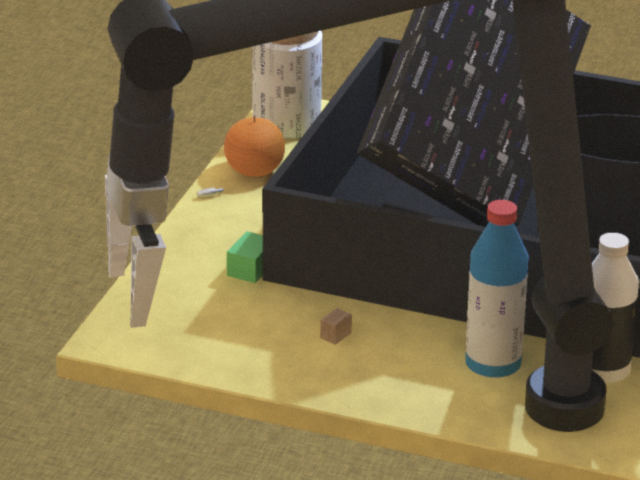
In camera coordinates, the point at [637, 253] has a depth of 2.66 m.
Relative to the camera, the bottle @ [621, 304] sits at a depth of 2.50 m.
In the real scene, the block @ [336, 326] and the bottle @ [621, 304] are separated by 0.31 m, point to point.
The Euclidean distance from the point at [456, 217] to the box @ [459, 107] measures 0.22 m.
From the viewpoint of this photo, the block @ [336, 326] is 2.59 m away.
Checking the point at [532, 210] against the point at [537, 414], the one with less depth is the point at [537, 414].
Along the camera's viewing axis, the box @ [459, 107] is 2.64 m out.
